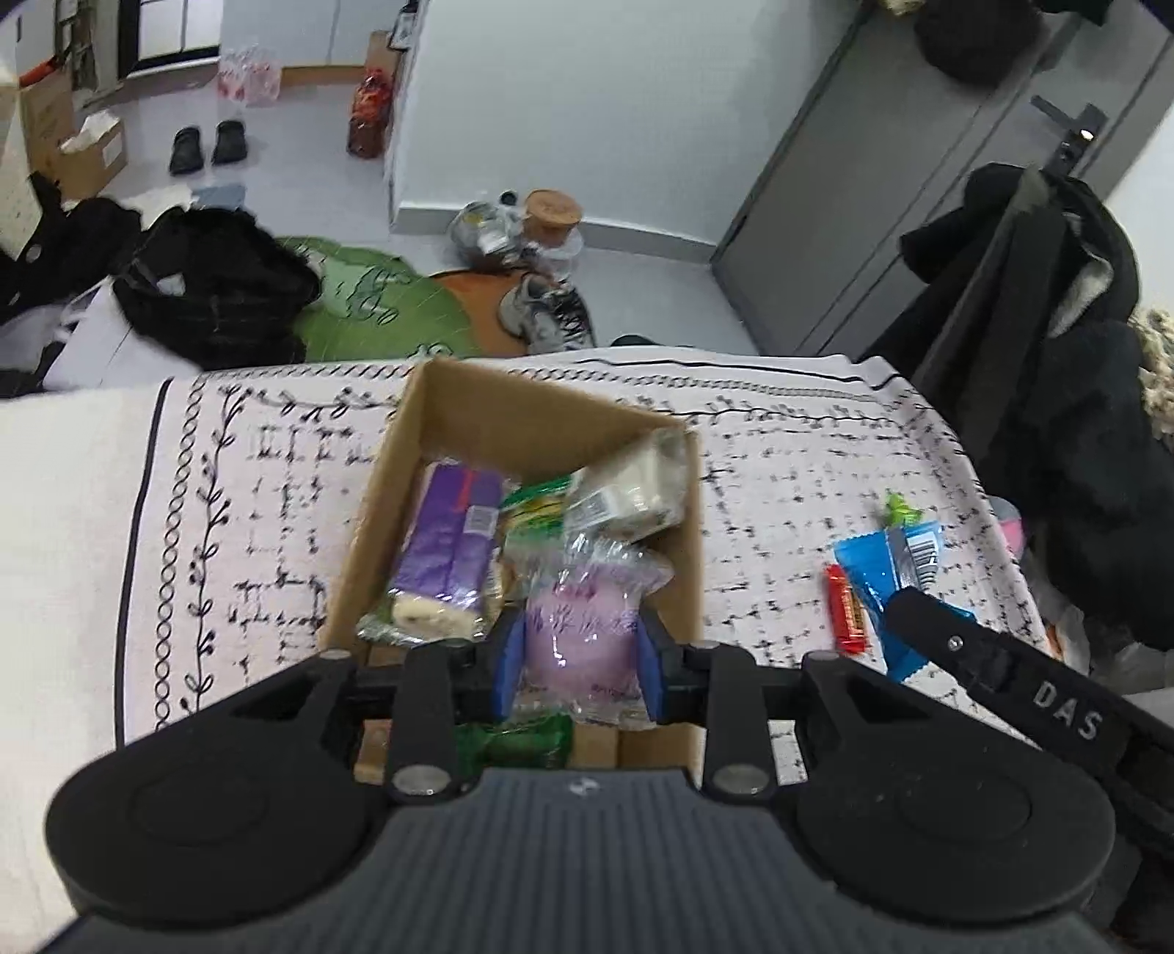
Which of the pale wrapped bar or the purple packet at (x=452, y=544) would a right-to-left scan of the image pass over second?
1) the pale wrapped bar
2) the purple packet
2
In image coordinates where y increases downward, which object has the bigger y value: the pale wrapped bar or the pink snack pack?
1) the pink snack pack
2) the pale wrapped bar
1
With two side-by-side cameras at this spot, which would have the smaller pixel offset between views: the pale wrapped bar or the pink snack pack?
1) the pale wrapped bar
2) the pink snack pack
1
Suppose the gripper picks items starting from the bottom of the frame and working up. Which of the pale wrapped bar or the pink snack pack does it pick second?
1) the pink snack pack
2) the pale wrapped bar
2
